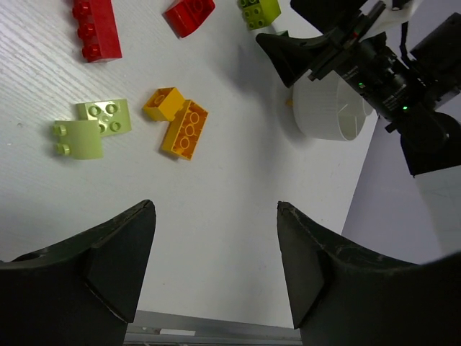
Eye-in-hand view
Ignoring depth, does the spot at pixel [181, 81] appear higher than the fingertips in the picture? Yes.
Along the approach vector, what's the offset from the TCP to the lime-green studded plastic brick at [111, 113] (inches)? The lime-green studded plastic brick at [111, 113] is 5.0 inches ahead.
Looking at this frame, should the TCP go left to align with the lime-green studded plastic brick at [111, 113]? yes
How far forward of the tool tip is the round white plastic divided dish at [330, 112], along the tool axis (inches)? The round white plastic divided dish at [330, 112]: 10.8 inches.
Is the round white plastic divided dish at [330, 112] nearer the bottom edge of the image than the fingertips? No.
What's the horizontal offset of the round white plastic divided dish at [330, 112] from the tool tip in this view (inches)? 6.6 inches right.
